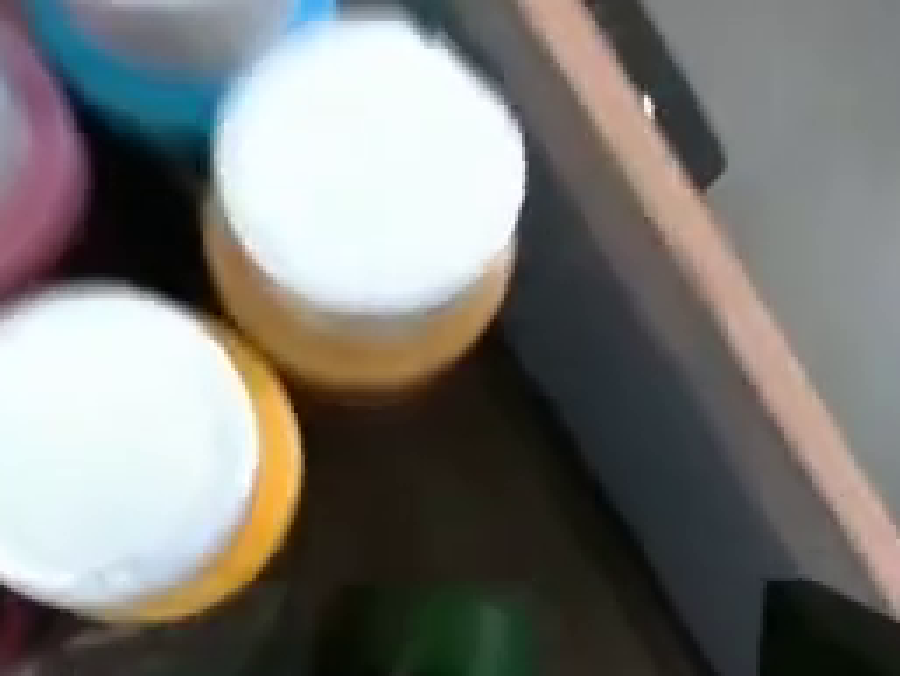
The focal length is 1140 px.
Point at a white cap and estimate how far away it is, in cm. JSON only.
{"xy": [96, 415], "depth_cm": 9.6}
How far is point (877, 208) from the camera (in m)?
1.142
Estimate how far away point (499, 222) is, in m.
0.101
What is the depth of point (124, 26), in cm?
10.6
